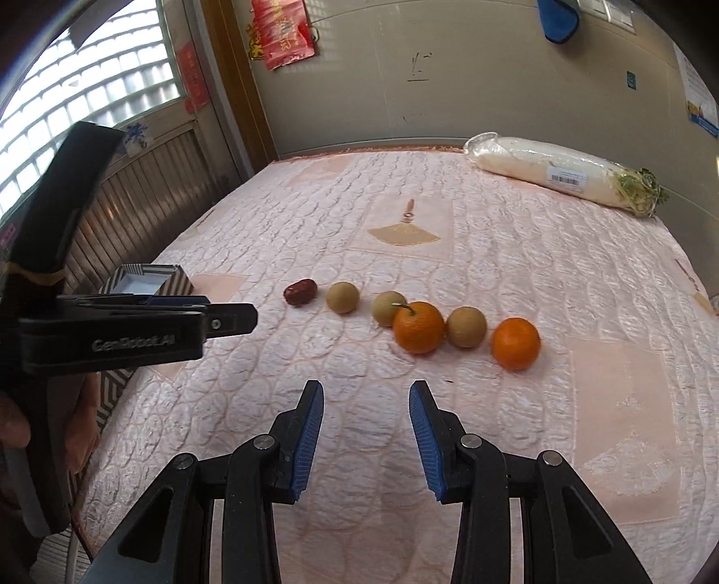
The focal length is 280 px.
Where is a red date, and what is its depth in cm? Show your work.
Position in the image: (300, 291)
Edges: (285, 300), (316, 286)
Apparent span = √((316 - 285)² + (300 - 286)²) = 34 px
Real span ≈ 2.8 cm
Distance from the camera = focal length × real span / apparent span = 280 × 2.8 / 34 = 23.1 cm
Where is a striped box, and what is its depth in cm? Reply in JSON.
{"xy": [148, 281], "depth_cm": 31.9}
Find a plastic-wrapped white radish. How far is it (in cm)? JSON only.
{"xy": [562, 173], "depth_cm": 26.3}
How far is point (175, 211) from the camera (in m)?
0.53
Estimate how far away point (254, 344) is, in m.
0.21
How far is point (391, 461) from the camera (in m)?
0.14
